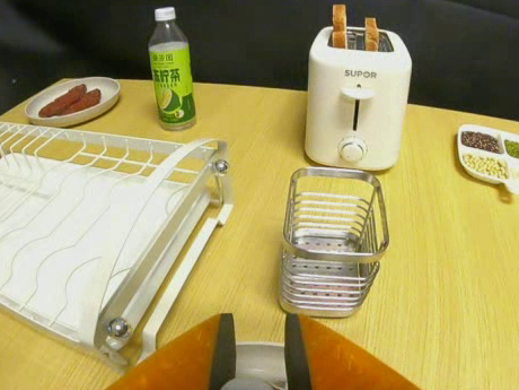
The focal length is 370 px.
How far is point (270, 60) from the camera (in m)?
0.74
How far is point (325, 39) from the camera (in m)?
0.45
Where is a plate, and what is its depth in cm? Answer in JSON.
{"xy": [106, 84], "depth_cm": 68.4}
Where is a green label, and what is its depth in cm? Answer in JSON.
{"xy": [172, 78], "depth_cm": 50.1}
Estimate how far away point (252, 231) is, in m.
0.37
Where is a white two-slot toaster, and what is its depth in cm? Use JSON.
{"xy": [358, 87], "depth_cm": 38.8}
